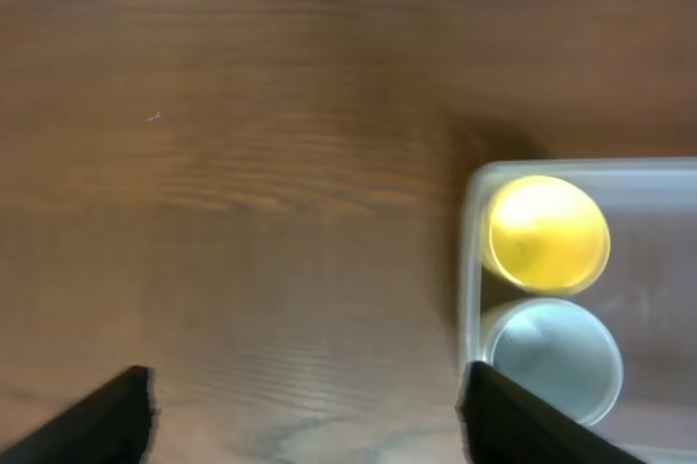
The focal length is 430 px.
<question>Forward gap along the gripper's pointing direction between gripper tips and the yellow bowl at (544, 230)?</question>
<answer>About 0.232 m.</answer>
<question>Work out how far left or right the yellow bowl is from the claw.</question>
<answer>Right 0.193 m.</answer>
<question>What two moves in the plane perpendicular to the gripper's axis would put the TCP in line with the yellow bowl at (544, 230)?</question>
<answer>Right 0.193 m, down 0.074 m.</answer>
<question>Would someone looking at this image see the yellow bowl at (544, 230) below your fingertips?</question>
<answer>No.</answer>
